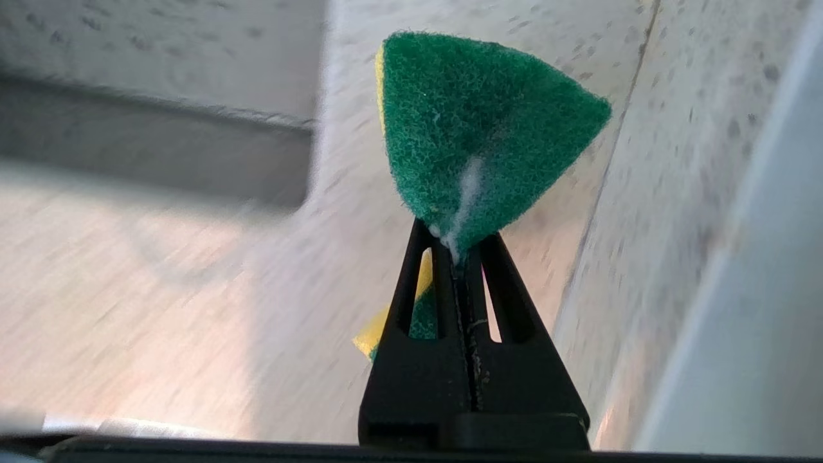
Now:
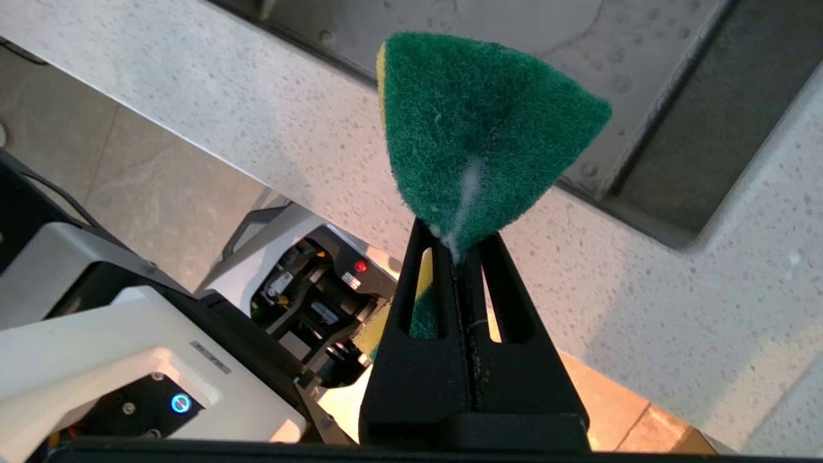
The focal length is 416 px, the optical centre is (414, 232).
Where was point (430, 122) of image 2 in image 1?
moved
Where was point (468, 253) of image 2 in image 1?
on the gripper
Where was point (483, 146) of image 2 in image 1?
moved
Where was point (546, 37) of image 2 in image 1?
out of view
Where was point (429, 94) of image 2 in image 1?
moved
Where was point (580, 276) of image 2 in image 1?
[137, 315]
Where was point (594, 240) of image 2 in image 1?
[121, 251]
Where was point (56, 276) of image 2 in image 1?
out of view
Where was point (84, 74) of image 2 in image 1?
out of view
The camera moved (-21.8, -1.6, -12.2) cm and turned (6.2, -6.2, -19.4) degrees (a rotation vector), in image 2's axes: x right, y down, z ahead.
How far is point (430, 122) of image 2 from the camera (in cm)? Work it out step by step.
In image 1: it moved, so can't triangulate
Estimated depth ≈ 9.8 cm
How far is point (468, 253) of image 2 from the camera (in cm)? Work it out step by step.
In image 1: it moves with the camera, so can't triangulate
Estimated depth ≈ 10.1 cm
